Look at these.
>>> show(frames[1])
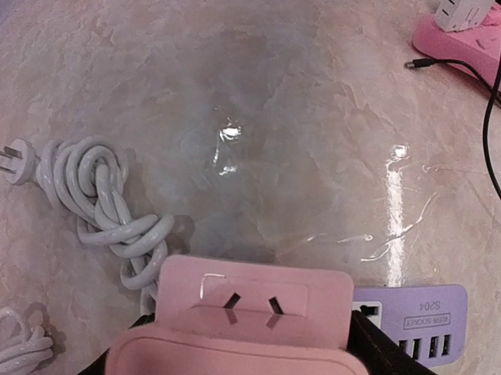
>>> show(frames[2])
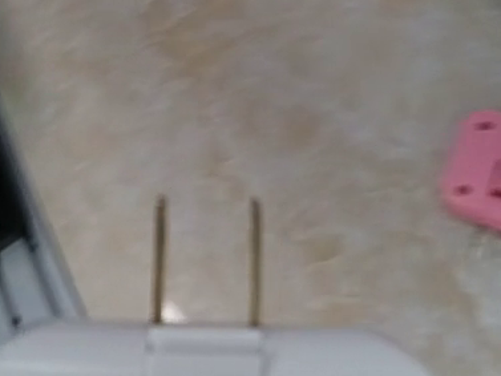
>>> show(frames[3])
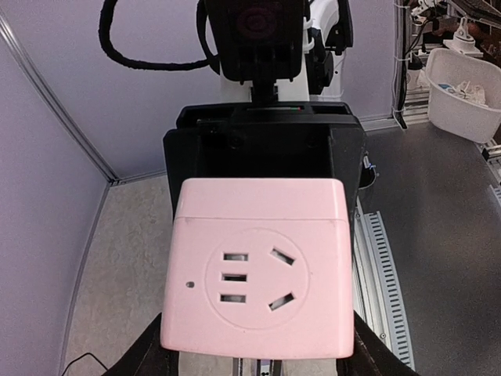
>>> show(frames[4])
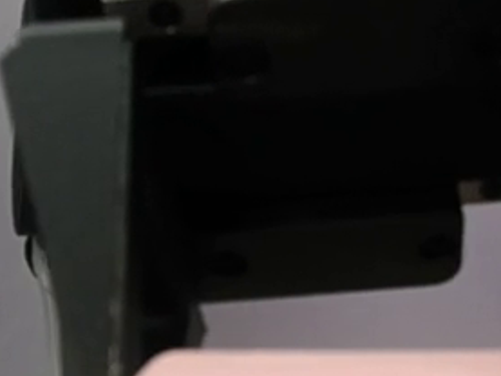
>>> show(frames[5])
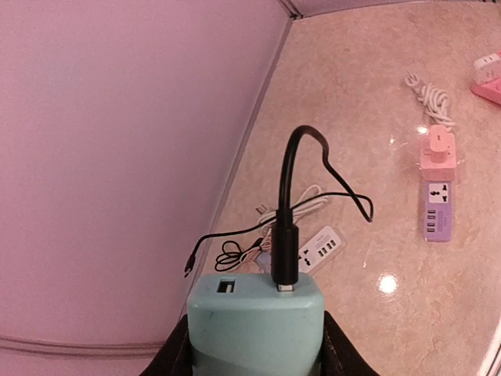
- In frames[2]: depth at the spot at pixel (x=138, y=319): 38 cm
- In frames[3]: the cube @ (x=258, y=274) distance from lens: 8 cm
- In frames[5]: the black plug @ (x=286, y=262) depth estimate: 8 cm
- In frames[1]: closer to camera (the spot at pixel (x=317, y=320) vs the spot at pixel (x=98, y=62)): the spot at pixel (x=317, y=320)
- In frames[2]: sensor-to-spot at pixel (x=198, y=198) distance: 39 cm
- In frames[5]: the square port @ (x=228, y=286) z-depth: 8 cm
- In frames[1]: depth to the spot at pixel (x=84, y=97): 22 cm
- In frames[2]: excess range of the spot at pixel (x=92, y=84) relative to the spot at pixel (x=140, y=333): 36 cm
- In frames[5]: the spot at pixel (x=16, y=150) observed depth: 39 cm
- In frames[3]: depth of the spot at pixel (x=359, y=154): 12 cm
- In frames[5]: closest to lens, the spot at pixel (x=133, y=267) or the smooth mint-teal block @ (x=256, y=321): the smooth mint-teal block @ (x=256, y=321)
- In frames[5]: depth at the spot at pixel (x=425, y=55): 49 cm
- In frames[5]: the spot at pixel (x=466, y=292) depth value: 33 cm
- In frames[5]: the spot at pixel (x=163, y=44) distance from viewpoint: 57 cm
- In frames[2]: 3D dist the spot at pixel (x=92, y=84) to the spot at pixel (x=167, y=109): 6 cm
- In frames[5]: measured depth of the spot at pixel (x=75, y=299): 52 cm
